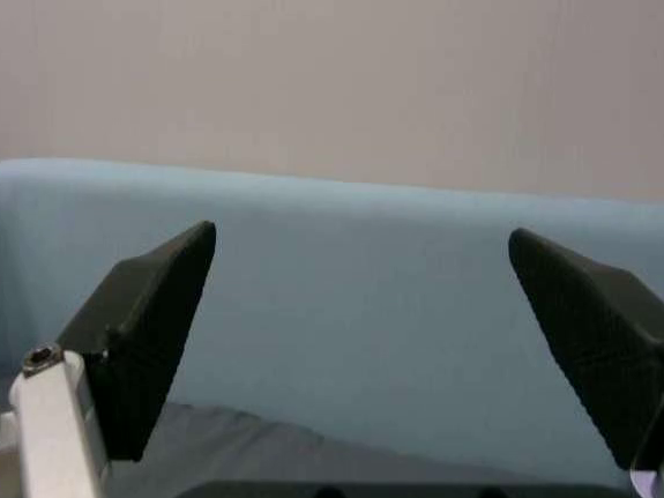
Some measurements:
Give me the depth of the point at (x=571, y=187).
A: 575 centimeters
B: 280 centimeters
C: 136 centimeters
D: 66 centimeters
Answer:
D
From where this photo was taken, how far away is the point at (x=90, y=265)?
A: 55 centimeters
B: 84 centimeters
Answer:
B
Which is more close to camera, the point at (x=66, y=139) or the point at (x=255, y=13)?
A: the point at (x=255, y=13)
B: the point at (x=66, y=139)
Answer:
A
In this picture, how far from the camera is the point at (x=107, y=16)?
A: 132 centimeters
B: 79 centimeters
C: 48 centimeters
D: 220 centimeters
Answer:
B
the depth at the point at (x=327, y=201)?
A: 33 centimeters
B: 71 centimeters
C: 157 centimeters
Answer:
B
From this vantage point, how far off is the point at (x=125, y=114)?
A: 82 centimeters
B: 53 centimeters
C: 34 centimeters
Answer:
A
